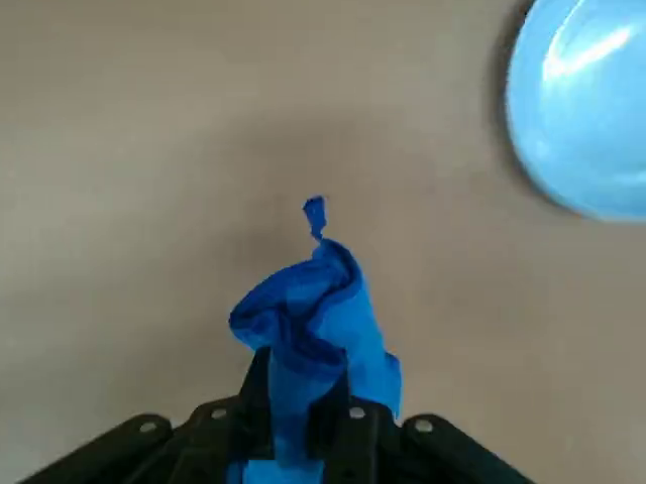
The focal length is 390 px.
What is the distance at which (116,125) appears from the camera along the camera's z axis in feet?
1.061

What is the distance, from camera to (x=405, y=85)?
291mm

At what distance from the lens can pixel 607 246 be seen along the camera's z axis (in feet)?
1.029

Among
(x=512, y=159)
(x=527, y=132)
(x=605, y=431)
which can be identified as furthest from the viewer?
(x=605, y=431)

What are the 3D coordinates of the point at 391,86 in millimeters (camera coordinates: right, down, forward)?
(49, -120, 292)

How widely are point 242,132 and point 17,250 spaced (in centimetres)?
25.6

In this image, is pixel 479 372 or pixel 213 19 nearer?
pixel 213 19

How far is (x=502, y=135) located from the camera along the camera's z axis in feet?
0.967

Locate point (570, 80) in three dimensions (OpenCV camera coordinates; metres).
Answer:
(0.172, -0.117, 0.271)

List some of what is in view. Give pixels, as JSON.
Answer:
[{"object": "cloth", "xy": [337, 303]}]

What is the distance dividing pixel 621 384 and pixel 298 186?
34.3cm

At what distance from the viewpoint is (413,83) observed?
290mm

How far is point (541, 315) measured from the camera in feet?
1.112

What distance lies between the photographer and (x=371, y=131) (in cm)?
30.4

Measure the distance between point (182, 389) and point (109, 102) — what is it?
286 millimetres

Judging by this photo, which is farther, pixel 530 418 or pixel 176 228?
pixel 530 418

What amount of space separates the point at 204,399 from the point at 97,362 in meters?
0.120

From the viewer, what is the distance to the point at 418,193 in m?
0.316
